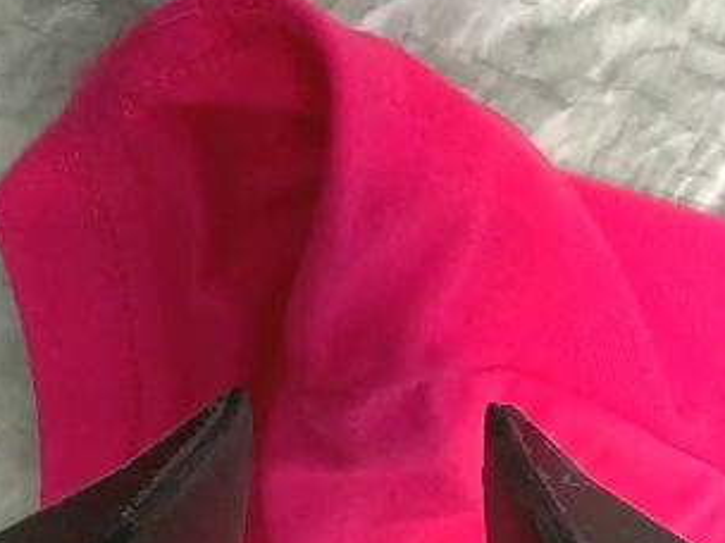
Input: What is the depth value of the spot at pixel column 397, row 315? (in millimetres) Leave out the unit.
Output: 171
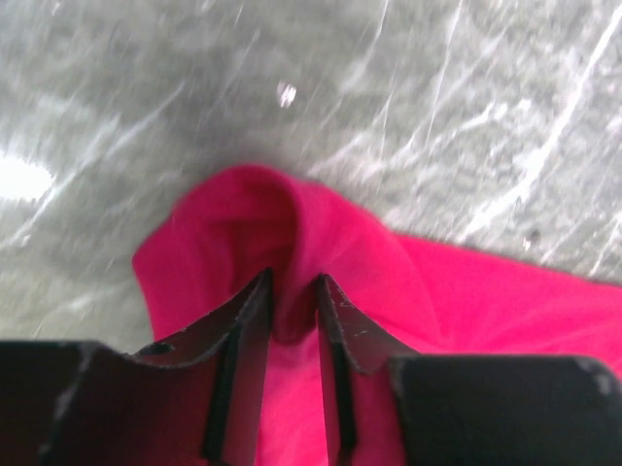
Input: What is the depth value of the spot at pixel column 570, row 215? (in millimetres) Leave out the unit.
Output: 232
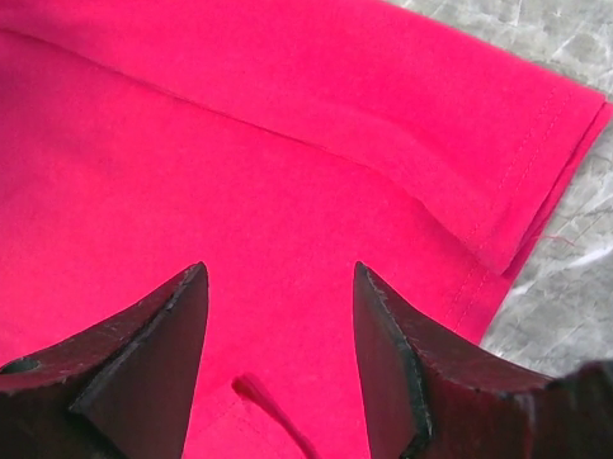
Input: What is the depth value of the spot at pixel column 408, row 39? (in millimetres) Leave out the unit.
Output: 232
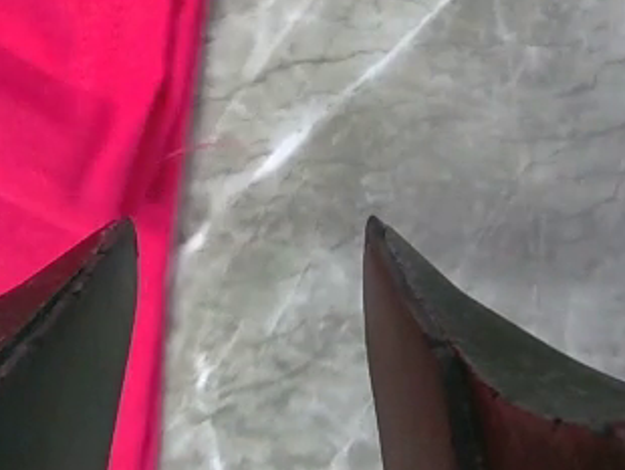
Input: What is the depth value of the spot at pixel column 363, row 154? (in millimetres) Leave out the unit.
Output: 209
